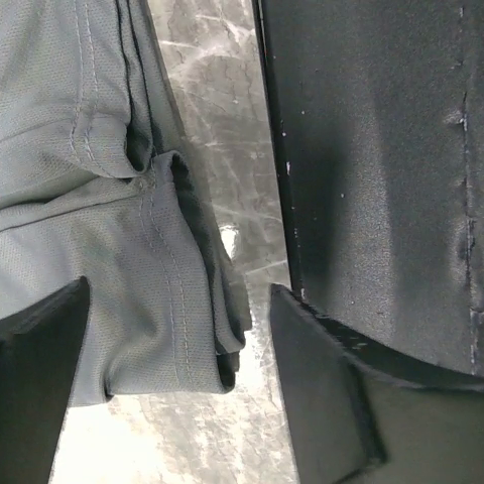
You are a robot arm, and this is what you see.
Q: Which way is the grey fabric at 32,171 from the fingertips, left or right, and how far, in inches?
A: 2.6 in left
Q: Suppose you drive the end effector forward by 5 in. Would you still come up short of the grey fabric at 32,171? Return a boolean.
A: False
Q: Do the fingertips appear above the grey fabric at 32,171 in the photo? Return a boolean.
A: False
